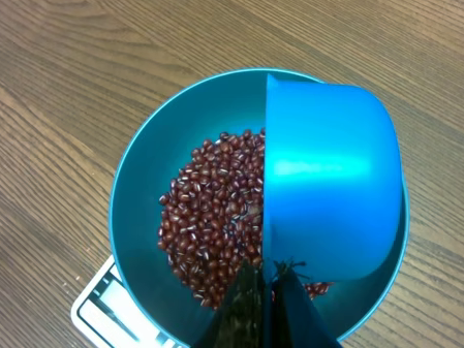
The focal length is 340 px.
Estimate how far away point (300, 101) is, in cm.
11.6
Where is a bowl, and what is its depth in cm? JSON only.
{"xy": [217, 105], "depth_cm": 22.9}
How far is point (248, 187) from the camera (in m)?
0.24
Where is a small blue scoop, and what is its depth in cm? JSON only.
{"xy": [332, 155], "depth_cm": 10.7}
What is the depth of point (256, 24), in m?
0.35
